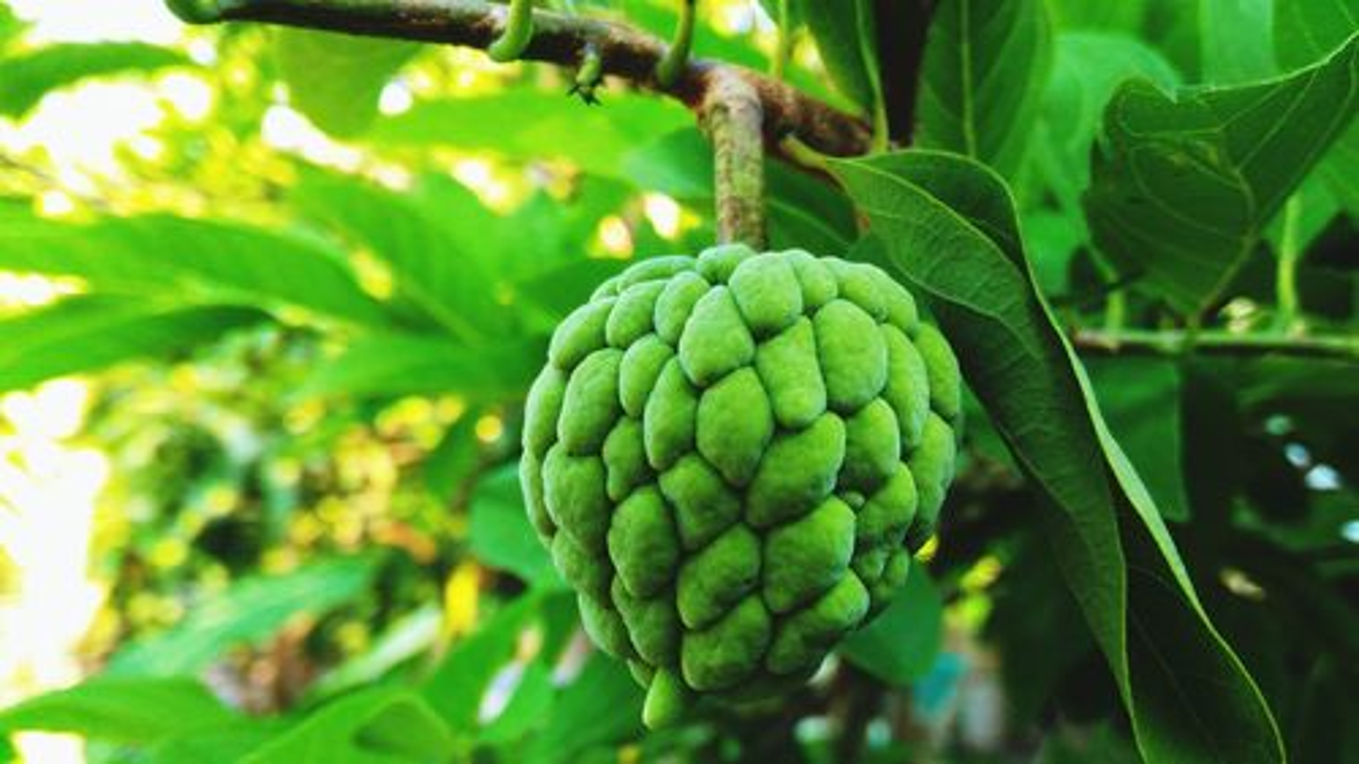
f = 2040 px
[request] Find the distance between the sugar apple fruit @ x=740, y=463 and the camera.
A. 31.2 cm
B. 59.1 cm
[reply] A
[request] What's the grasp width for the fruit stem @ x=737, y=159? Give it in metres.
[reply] 0.009 m
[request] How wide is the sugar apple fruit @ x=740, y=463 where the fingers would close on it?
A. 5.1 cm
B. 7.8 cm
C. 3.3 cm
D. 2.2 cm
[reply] B
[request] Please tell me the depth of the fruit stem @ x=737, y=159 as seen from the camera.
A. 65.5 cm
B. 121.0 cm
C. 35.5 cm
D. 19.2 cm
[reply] C
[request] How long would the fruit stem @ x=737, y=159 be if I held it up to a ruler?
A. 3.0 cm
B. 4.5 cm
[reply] A
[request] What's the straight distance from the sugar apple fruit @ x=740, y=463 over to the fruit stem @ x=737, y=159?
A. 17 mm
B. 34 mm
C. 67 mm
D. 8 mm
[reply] C
